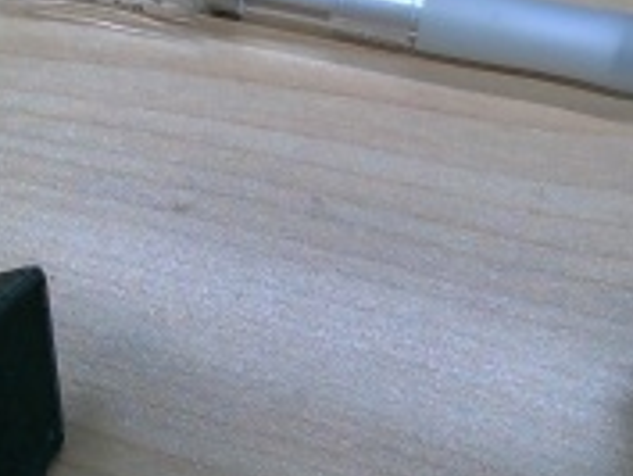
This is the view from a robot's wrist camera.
1. Do you think the spot at pixel x=334, y=470 or the spot at pixel x=541, y=5 is closer to the camera?
spot at pixel x=334, y=470
2. What depth would a depth sensor at the camera report for the spot at pixel x=409, y=34, in centimeters?
12.5
3. Give me the depth of the spot at pixel x=488, y=84. (in centimeters)
12.8
4. distance from camera to the spot at pixel x=227, y=12, in centimeters?
13.2
5. Would you say the spot at pixel x=159, y=130 lies more than 5.3 centimetres from where the camera is? (Y/N)
Y
6. Tell me if the spot at pixel x=377, y=41 is nearer to the camera than 20 centimetres. (Y/N)
Y
7. how far is it the spot at pixel x=488, y=84 to the spot at pixel x=334, y=470
(in centimeters)
6.8
